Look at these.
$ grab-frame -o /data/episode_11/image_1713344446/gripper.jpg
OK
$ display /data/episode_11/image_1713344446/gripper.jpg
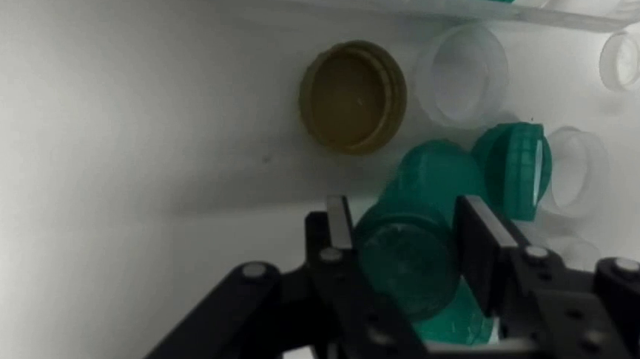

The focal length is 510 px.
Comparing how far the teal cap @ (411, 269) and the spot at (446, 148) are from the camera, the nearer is the teal cap @ (411, 269).
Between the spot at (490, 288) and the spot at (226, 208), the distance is 86 millimetres.
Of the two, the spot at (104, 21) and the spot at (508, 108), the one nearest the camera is the spot at (104, 21).
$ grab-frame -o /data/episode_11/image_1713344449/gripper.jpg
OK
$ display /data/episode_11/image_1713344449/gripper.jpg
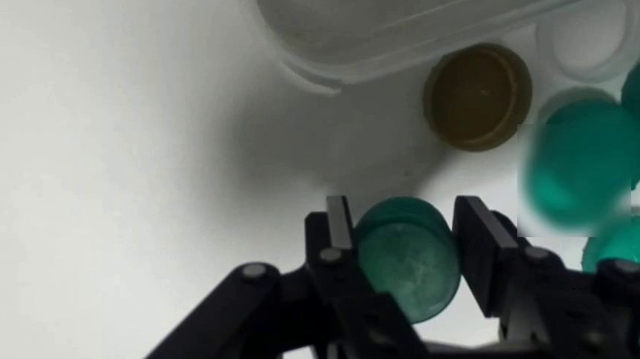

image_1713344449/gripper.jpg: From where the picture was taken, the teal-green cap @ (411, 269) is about 156 millimetres away.
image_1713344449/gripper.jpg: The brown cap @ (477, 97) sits 194 millimetres from the camera.
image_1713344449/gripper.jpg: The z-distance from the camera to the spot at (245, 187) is 193 millimetres.
